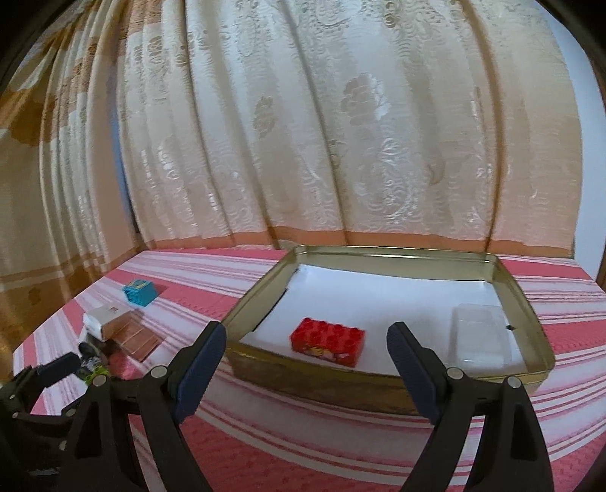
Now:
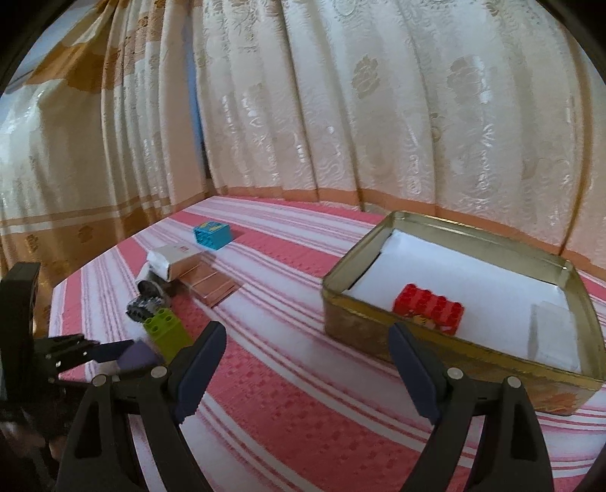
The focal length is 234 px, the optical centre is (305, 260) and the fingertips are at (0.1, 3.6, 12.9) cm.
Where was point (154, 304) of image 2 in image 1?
[93, 363]
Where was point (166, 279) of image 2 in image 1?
[101, 339]
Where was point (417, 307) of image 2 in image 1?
[312, 340]
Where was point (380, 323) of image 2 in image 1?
[268, 362]
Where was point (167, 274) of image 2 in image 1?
[101, 334]
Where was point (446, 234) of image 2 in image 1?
[352, 258]
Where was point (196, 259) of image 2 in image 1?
[126, 317]
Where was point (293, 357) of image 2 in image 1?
[208, 399]
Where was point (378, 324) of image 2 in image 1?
[267, 363]
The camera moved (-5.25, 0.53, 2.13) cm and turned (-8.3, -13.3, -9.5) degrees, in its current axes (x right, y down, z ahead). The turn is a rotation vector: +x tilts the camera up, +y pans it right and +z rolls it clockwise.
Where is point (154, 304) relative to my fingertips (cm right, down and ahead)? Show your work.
Same point in image 1: (93, 363)
Lens distortion: too large to triangulate
Depth by eye ≈ 20.8 cm
Right of the camera ≈ -16.2 cm
Down from the camera ≈ 4.7 cm
From the fingertips = (right, down, depth) − fingertips = (-16.2, 4.7, 20.8) − (0.1, 3.6, 12.9) = (-16.3, 1.1, 7.9) cm
Between the fingers? no
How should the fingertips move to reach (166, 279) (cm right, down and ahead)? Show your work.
Same point in image 1: (101, 339)
Lens distortion: too large to triangulate
Depth by eye ≈ 25.0 cm
Right of the camera ≈ -17.2 cm
Down from the camera ≈ 2.3 cm
From the fingertips = (right, down, depth) − fingertips = (-17.2, 2.3, 25.0) − (0.1, 3.6, 12.9) = (-17.3, -1.3, 12.1) cm
Between the fingers? no
